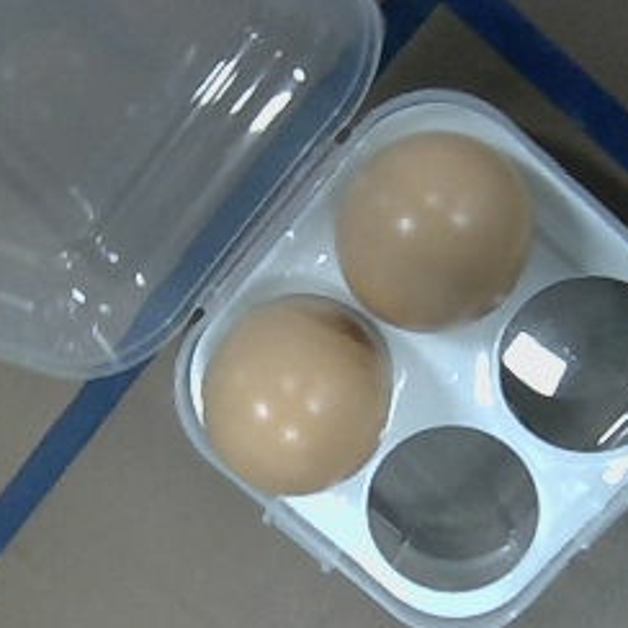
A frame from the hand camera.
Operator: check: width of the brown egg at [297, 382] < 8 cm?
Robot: Yep
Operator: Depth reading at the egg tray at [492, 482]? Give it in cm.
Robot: 30.1
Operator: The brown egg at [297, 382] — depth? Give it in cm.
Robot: 24.7
